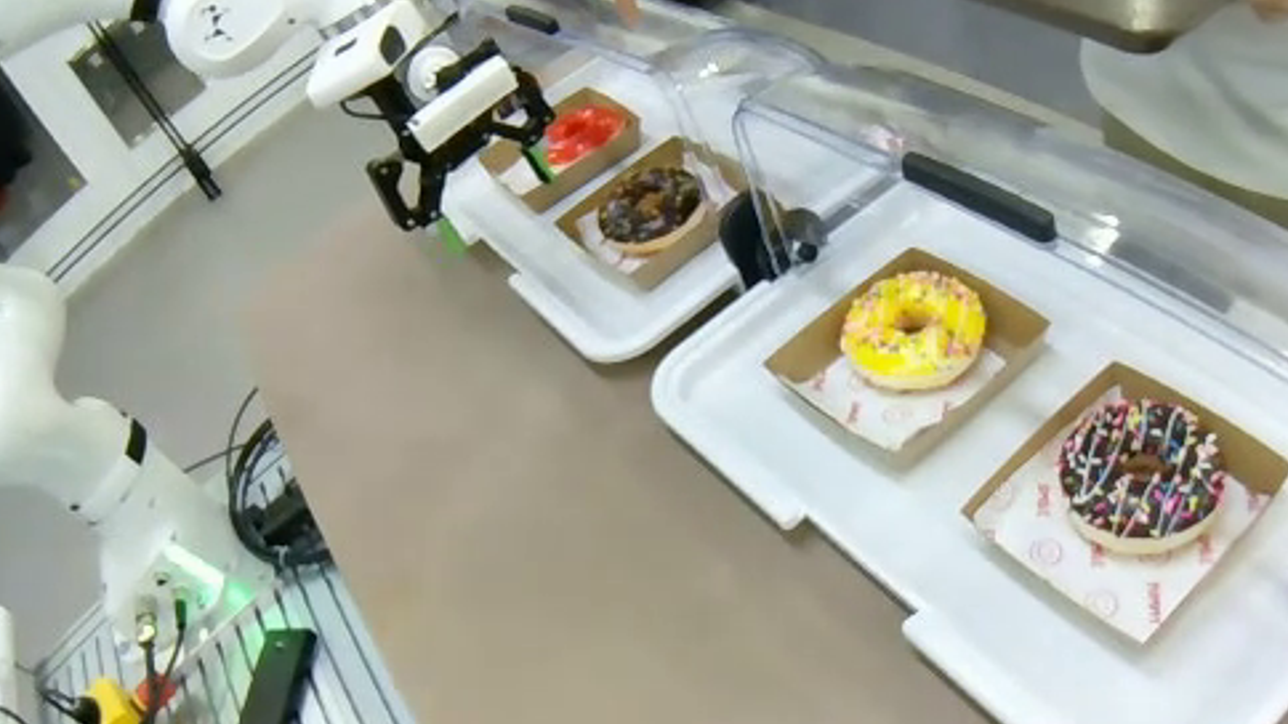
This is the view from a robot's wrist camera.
need width of the yellow donut @ <916, 328>
[cm] Tell me briefly. -> 9.0cm wide.
Checking: how far is the white display tray @ <1193, 701> from my camera right now? [cm] Tell me briefly. -> It's about 44.7cm away.
